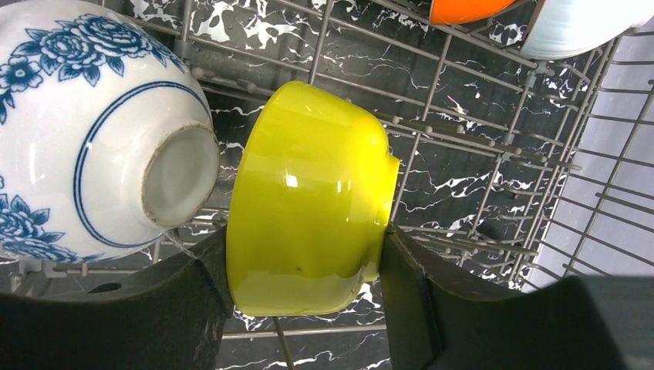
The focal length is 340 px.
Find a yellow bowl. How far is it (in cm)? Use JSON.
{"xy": [314, 186], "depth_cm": 11.4}
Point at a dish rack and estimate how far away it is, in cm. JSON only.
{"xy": [507, 140], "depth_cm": 38.1}
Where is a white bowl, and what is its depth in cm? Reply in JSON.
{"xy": [109, 152], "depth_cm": 11.7}
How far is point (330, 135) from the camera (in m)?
0.120
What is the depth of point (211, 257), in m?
0.103
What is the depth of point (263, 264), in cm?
11.6
